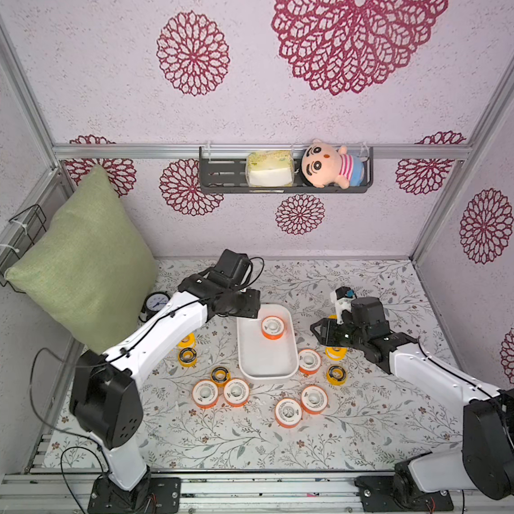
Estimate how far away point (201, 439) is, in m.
0.835
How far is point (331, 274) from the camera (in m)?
1.198
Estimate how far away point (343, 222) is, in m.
1.184
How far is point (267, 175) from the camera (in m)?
0.920
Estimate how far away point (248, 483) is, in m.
0.784
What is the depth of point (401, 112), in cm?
89.7
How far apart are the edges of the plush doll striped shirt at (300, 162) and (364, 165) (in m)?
0.174
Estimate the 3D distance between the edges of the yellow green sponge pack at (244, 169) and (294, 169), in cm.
13.6
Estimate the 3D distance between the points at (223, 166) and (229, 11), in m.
0.331
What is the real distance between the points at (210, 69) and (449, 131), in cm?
68.0
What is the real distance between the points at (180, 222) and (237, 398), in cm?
62.8
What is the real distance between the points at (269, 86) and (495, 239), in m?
0.728
